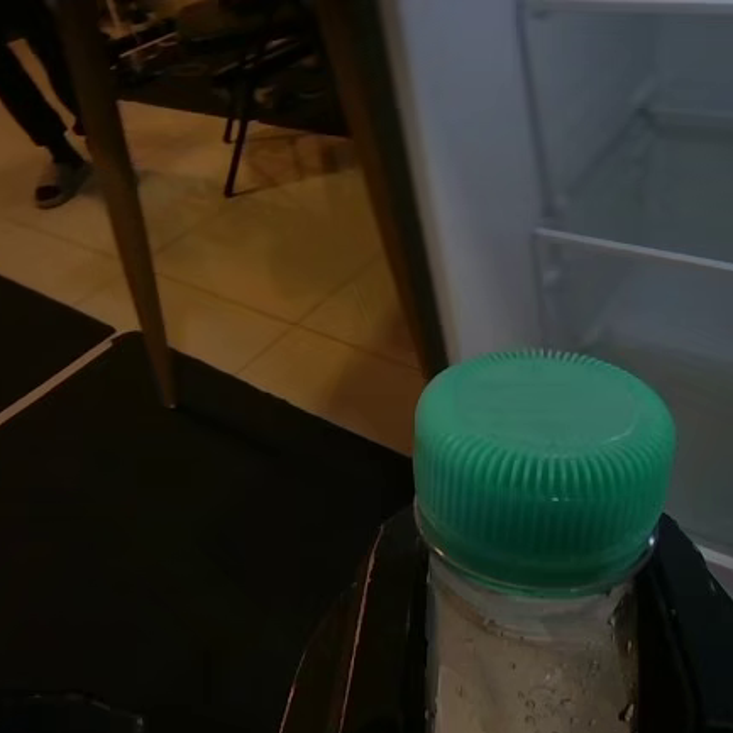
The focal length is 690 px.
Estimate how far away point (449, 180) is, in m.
0.44
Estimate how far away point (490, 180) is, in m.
0.48
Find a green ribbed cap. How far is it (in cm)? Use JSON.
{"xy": [542, 456], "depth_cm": 6.7}
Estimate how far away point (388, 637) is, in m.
0.07
